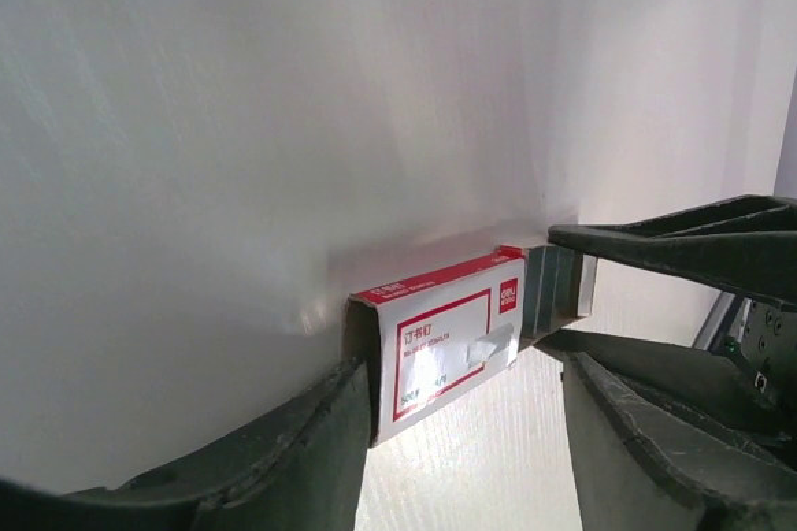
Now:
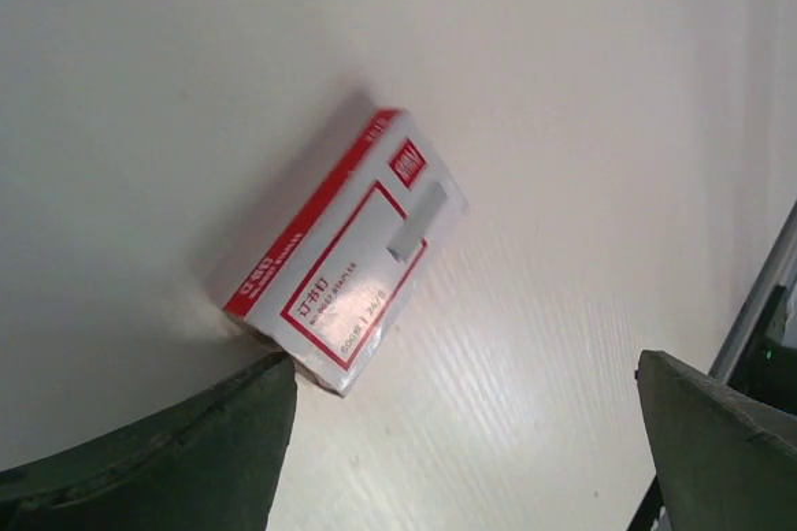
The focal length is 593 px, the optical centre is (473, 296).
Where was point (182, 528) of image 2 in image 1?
on the gripper
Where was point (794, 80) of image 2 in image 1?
[773, 111]
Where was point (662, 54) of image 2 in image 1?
[709, 44]
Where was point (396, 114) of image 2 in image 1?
moved
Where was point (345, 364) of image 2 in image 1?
moved
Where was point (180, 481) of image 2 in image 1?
on the gripper
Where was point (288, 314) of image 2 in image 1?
moved
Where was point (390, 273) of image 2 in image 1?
moved
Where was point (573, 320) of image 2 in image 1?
hidden
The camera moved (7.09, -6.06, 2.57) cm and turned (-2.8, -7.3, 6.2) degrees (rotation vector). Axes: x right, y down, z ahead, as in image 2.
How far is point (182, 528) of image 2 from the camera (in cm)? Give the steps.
In image 1: it moves with the camera, so can't triangulate
Estimated depth ≈ 9.2 cm
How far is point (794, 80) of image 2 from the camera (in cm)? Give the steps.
In image 1: (773, 111)
Lens distortion: small
With the camera's turn undone = (773, 111) rotated by (2.8, 7.3, -6.2) degrees = (856, 24)
Parallax in x = 856 − 794 = 62 px
Pixels from centre = 856 − 473 = 383 px
Depth = (focal length × move right − pixels from centre × move ahead) ÷ parallax = (593 × 7.09 − 383 × 2.57) ÷ 62 = (4204.37 − 984.31) ÷ 62 = 3220.06 ÷ 62 = 51.9 cm
